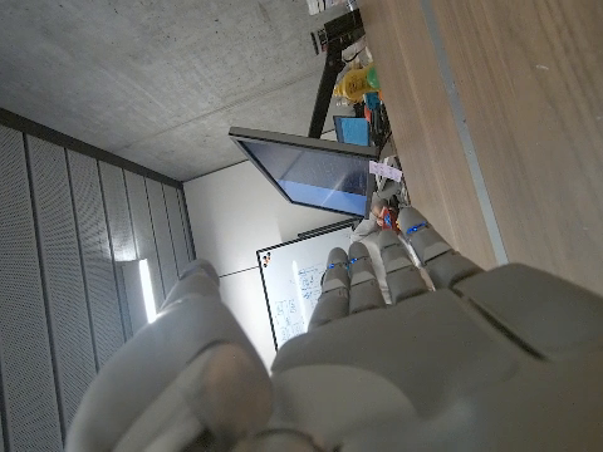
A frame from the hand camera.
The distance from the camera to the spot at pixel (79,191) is 165.2 cm.
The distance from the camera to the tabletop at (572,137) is 14.7 cm.
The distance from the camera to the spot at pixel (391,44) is 41.6 cm.
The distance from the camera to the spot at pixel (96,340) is 148.1 cm.
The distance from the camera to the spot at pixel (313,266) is 209.7 cm.
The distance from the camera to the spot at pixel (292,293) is 211.7 cm.
